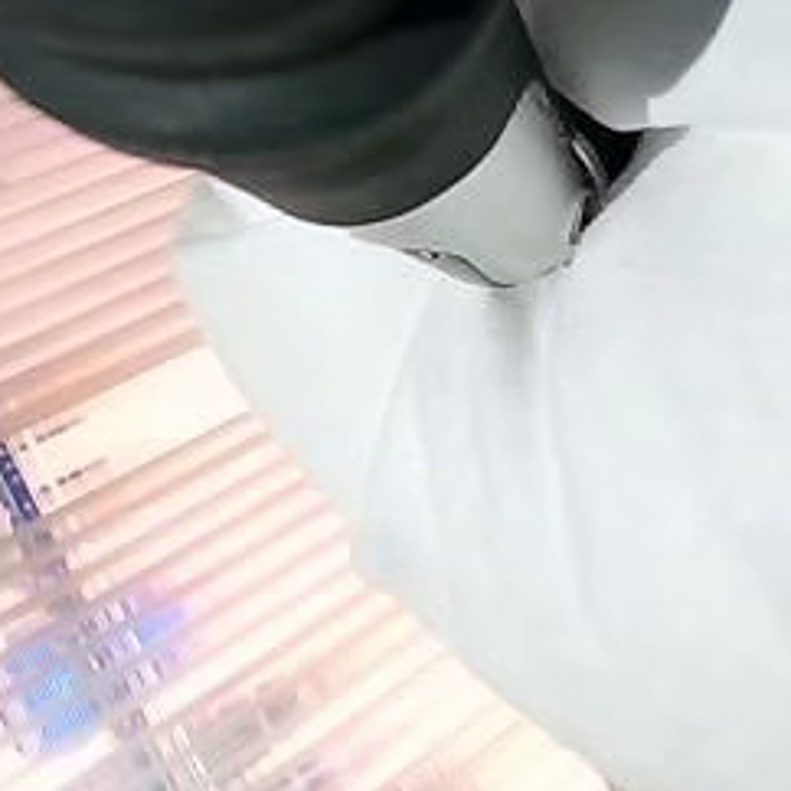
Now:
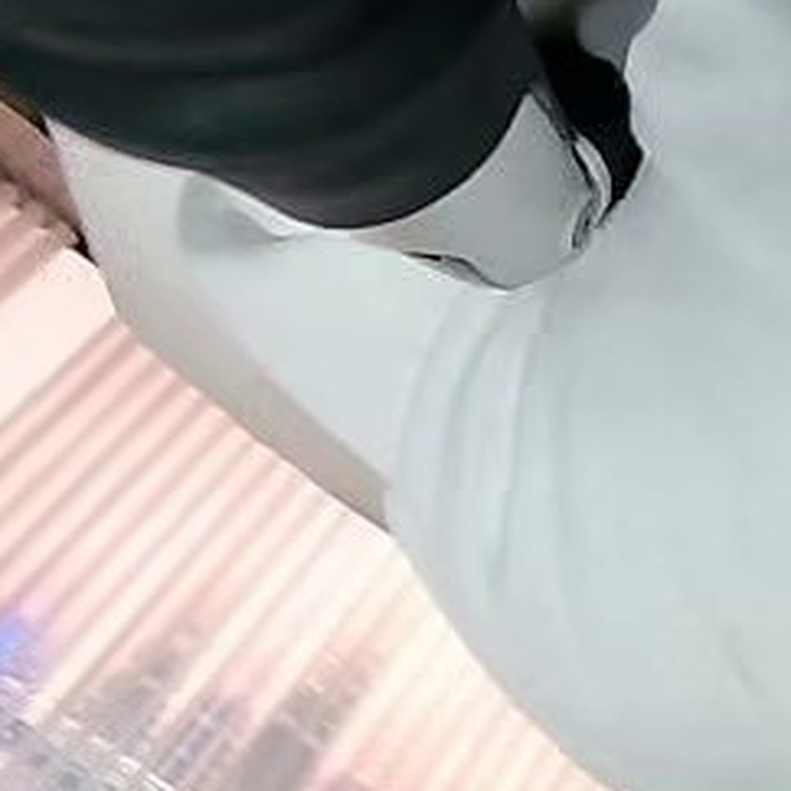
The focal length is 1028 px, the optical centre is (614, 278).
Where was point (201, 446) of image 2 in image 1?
hidden
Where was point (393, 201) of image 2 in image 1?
on the gripper
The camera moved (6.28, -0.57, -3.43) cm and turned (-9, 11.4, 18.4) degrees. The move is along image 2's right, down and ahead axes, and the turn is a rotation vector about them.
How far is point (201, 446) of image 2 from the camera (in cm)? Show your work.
Match in image 1: hidden, so can't triangulate
Estimated depth: about 137.3 cm
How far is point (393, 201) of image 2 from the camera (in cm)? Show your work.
Match in image 1: it moves with the camera, so can't triangulate
Estimated depth: about 8.4 cm
